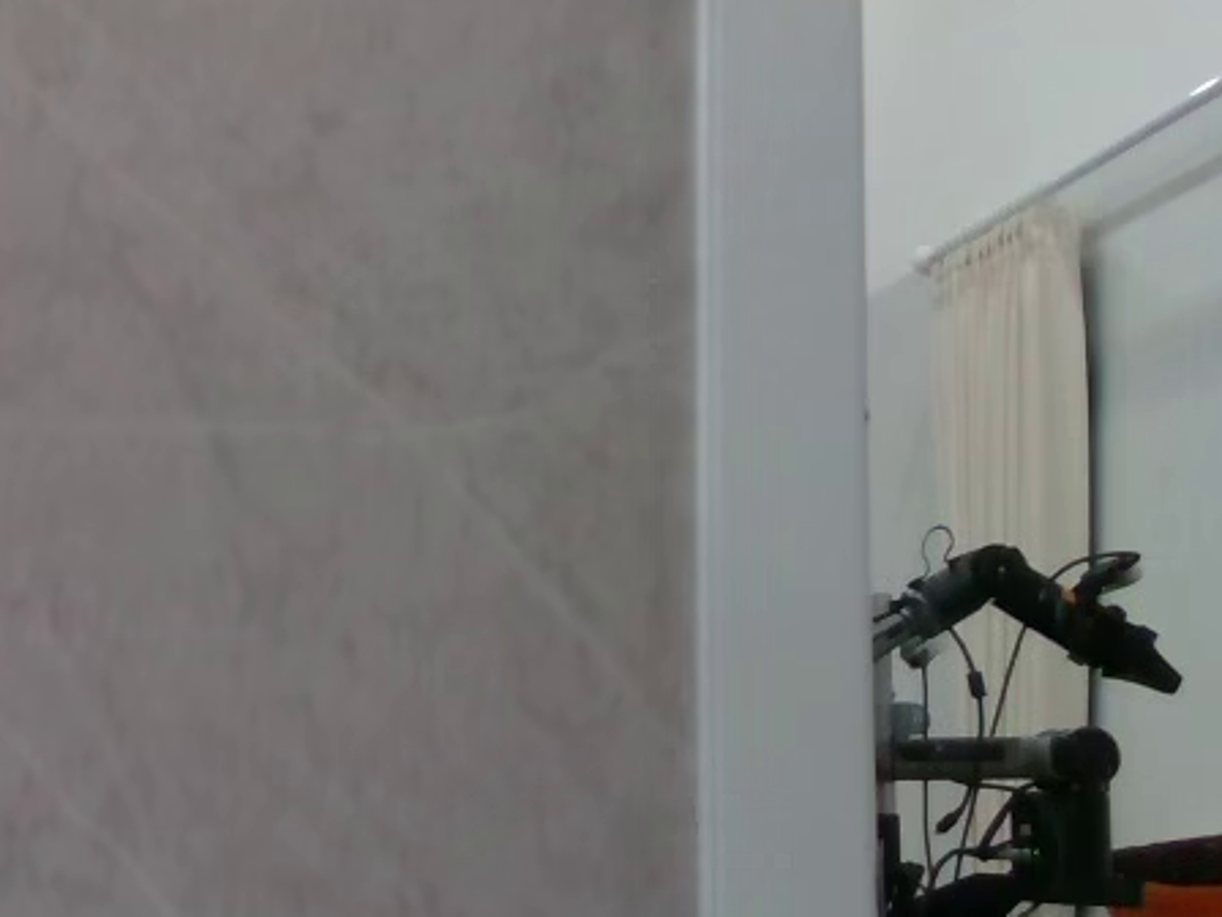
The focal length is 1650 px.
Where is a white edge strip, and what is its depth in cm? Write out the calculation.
Pixel: (784, 533)
Edges: (697, 530), (866, 528)
Size in the image = sqrt((866 - 697)^2 + (530 - 528)^2) = 169 px
True size ≈ 5.8 cm
Distance = focal length * true size / size in the image = 1650 * 5.8 / 169 = 56.6 cm
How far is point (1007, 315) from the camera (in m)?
4.172
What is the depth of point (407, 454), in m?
0.516
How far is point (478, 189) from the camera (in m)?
0.534
